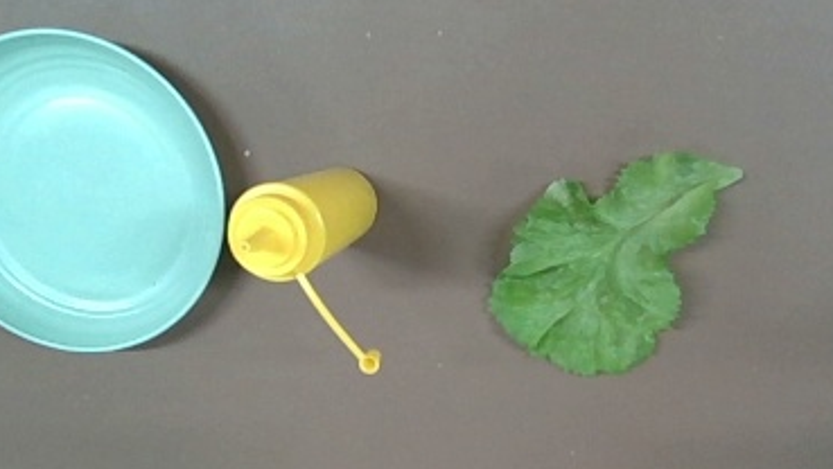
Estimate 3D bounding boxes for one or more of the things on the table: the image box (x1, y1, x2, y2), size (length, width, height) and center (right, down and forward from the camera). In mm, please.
yellow squeeze bottle: [228, 169, 382, 374]; [99, 44, 156]; [-37, 11, 490] mm
green leaf: [490, 153, 743, 374]; [153, 107, 25]; [115, 12, 534] mm

